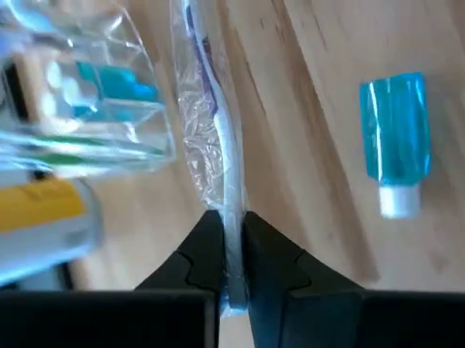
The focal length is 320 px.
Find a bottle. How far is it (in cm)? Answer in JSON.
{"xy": [393, 107], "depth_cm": 19.8}
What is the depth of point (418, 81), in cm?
18.9
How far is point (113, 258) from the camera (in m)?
0.401
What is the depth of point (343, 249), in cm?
23.8
